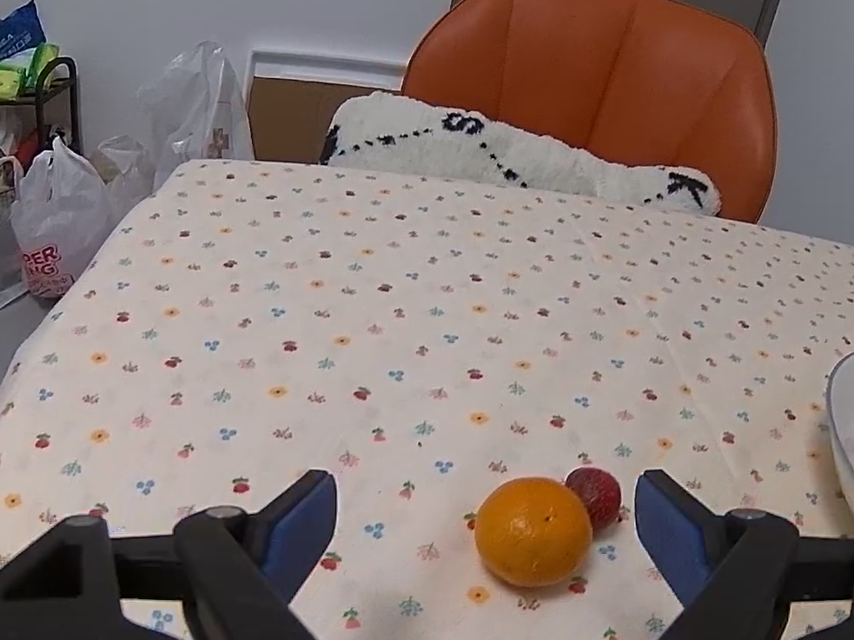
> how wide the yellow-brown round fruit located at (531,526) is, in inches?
1.6 in.
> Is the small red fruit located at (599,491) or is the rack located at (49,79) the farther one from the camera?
The rack.
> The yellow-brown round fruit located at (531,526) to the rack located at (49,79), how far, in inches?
67.9 in.
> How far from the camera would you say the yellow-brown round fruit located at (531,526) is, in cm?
20.6 cm.
